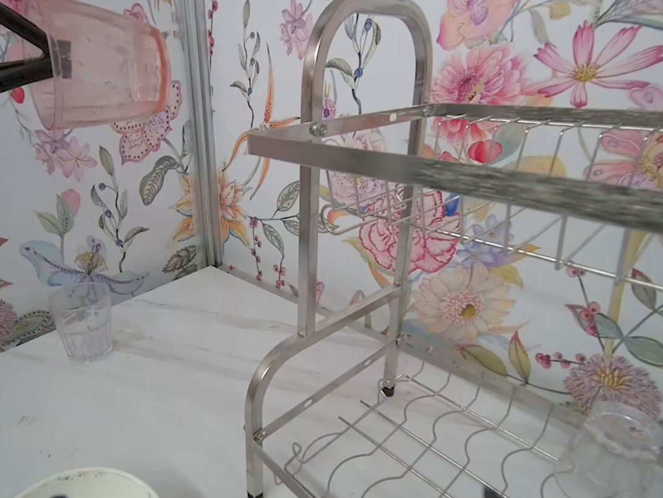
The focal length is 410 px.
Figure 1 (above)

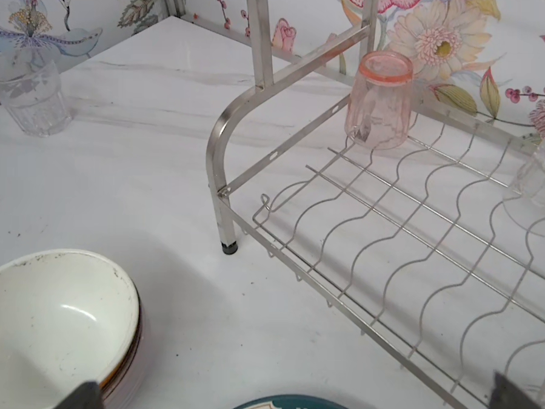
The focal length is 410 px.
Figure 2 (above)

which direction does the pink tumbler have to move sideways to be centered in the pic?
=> left
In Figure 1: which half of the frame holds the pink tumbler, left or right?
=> left
